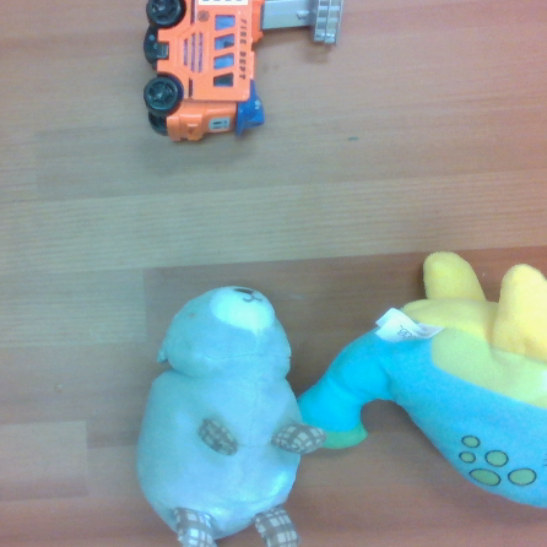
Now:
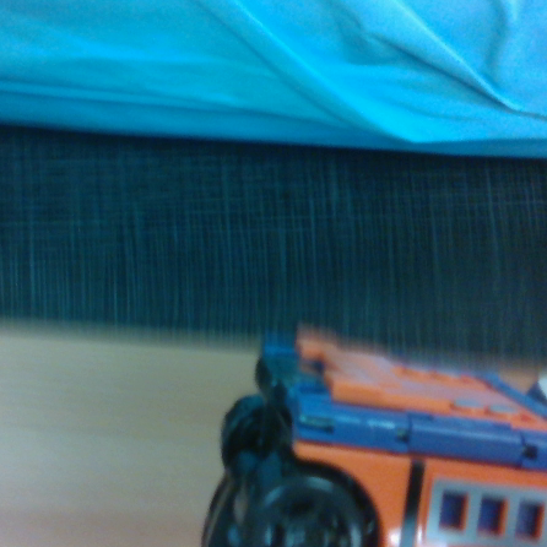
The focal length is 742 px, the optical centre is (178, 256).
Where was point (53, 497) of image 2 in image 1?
[22, 28]
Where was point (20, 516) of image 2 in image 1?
[1, 45]
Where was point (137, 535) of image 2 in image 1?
[86, 48]
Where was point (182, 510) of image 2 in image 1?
[116, 27]
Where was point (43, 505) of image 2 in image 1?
[16, 35]
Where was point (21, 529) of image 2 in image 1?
[4, 53]
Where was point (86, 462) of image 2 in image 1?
[42, 2]
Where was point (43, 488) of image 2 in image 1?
[15, 23]
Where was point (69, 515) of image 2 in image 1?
[36, 40]
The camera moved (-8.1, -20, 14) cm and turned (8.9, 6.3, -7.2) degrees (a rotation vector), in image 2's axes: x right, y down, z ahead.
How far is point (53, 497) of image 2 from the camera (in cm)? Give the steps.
In image 1: (22, 28)
Lens distortion: small
Corrected for the turn = (22, 28) rotated by (-8.9, -6.3, 7.2) degrees = (-35, 122)
Parallax in y = 122 - 497 = -375 px
Pixels from centre = 122 - 256 = -134 px
Depth = (focal length * move down - pixels from centre * move ahead) / parallax = (742 * (-20) - (-134) * 14) / (-375) = (-14840 - (-1876)) / (-375) = -12964 / (-375) = 34.6 cm
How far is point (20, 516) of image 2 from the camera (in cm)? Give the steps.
In image 1: (1, 45)
Lens distortion: small
Corrected for the turn = (1, 45) rotated by (-8.9, -6.3, 7.2) degrees = (-59, 135)
Parallax in y = 135 - 516 = -381 px
Pixels from centre = 135 - 256 = -121 px
Depth = (focal length * move down - pixels from centre * move ahead) / parallax = (742 * (-20) - (-121) * 14) / (-381) = (-14840 - (-1694)) / (-381) = -13146 / (-381) = 34.5 cm
